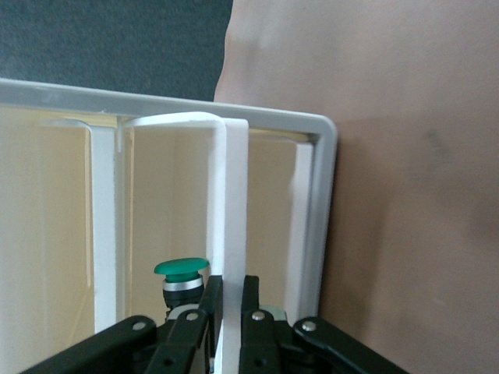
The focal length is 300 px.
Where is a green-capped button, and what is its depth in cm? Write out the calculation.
Position in the image: (177, 270)
Edge pixels: (155, 273), (204, 267)
Size in pixels = sqrt((204 - 155)^2 + (273 - 267)^2) = 49 px
Real size ≈ 2.6 cm
Distance from the camera = focal length * real size / size in pixels = 300 * 2.6 / 49 = 15.9 cm
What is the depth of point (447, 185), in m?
0.14
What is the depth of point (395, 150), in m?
0.17
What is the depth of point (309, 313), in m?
0.24
